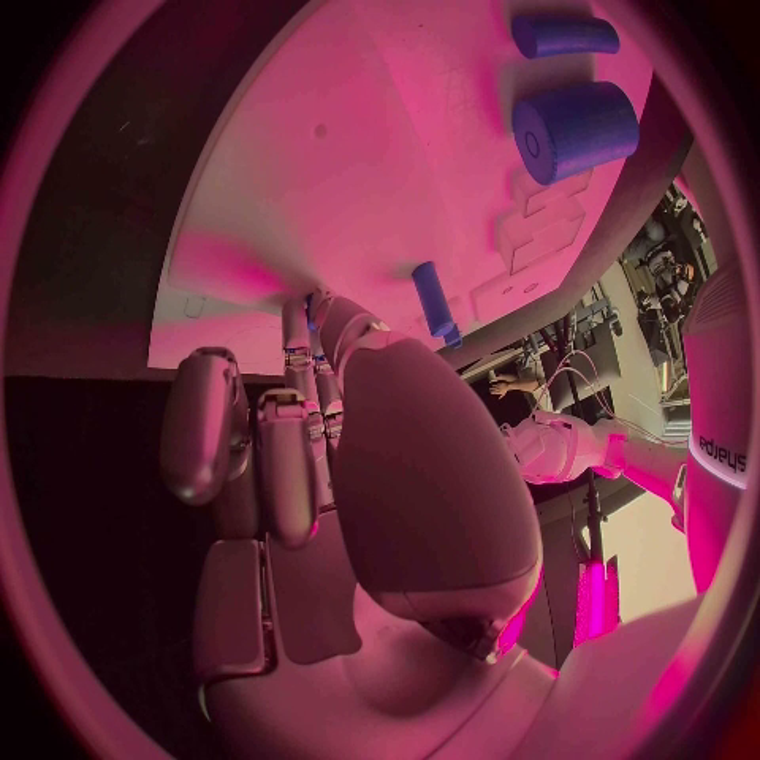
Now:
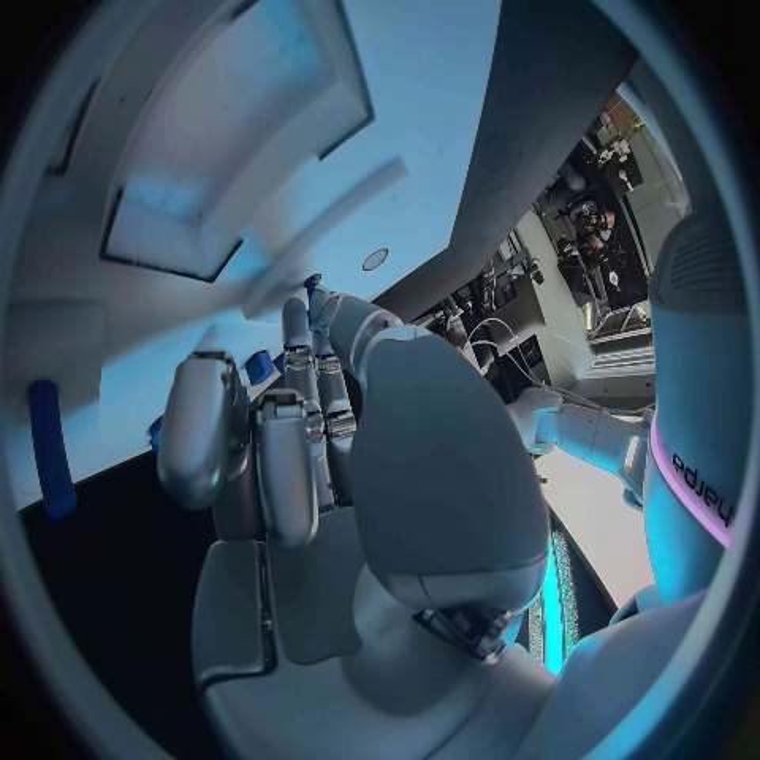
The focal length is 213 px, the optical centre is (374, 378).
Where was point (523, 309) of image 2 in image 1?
[601, 358]
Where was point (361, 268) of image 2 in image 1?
[522, 291]
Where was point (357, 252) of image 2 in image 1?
[528, 282]
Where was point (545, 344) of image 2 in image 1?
[617, 401]
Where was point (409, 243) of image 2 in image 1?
[544, 282]
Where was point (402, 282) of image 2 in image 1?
[525, 307]
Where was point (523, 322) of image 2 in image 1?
[600, 371]
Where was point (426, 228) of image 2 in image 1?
[553, 275]
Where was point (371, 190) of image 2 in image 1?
[547, 256]
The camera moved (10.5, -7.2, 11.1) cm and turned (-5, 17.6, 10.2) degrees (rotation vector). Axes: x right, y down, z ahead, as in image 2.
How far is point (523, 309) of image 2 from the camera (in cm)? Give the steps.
In image 1: (601, 358)
Lens distortion: too large to triangulate
Estimated depth ≈ 126.3 cm
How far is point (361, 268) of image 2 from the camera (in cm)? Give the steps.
In image 1: (522, 291)
Lens distortion: too large to triangulate
Estimated depth ≈ 15.0 cm
